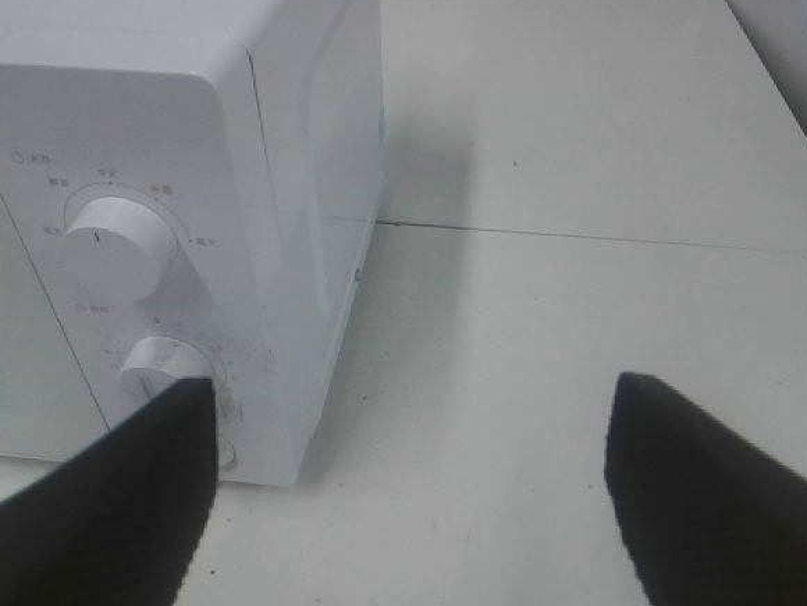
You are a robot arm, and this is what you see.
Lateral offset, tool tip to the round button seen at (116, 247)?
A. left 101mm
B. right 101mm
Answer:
A. left 101mm
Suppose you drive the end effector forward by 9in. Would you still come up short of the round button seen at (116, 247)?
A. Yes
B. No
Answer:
B. No
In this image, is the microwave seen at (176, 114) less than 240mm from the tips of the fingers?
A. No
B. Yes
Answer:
B. Yes
